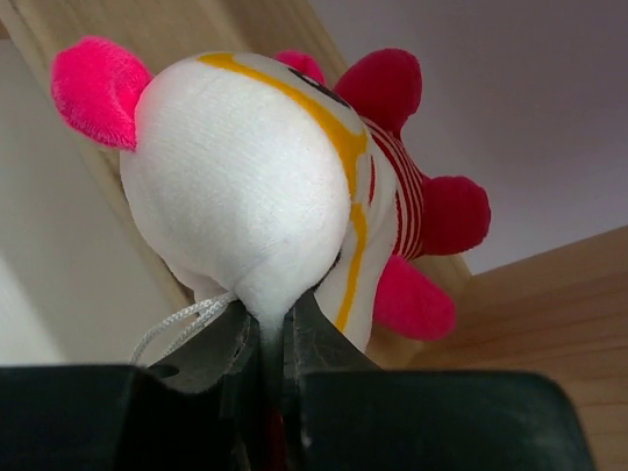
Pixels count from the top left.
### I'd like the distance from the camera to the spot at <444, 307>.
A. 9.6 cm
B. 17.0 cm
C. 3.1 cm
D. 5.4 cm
B

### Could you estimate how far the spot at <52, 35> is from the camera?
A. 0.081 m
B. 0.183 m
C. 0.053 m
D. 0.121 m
B

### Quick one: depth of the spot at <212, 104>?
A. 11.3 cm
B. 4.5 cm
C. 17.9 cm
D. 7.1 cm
A

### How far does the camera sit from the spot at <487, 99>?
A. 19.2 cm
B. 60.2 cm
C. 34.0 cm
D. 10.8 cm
C

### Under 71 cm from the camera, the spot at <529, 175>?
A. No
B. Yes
B

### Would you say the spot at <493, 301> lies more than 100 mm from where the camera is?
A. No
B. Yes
B

